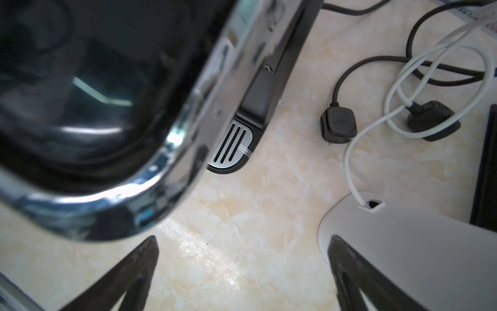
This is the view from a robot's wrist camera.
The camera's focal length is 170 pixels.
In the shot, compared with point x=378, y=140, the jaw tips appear lower.
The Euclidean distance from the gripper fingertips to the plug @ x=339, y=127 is 8 inches.
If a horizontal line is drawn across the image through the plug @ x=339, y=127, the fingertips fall below it.
